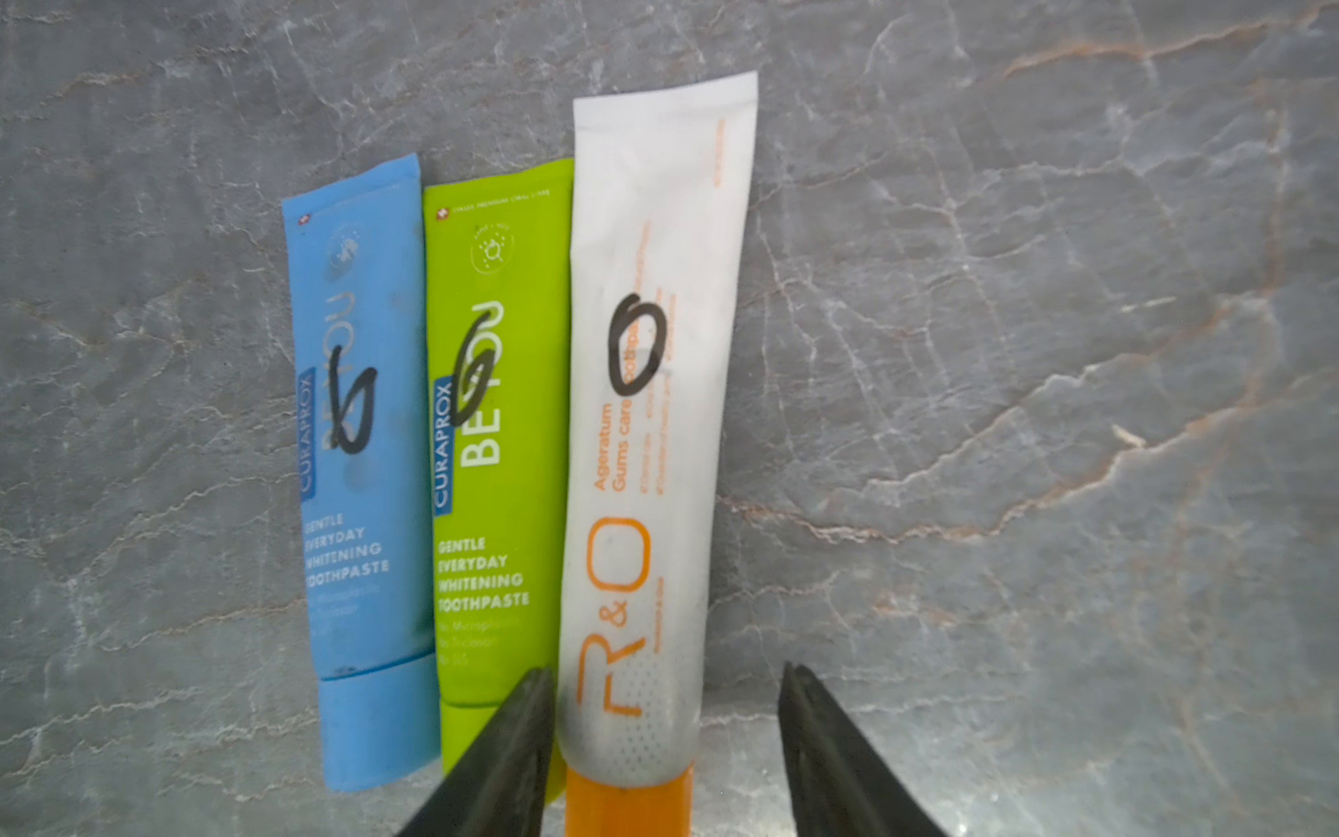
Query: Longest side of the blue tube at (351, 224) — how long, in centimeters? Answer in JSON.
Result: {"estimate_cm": 15.0}
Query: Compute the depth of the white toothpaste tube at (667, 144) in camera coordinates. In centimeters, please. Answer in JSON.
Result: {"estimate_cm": 11.9}
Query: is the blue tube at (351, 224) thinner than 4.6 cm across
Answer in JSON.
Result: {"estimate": true}
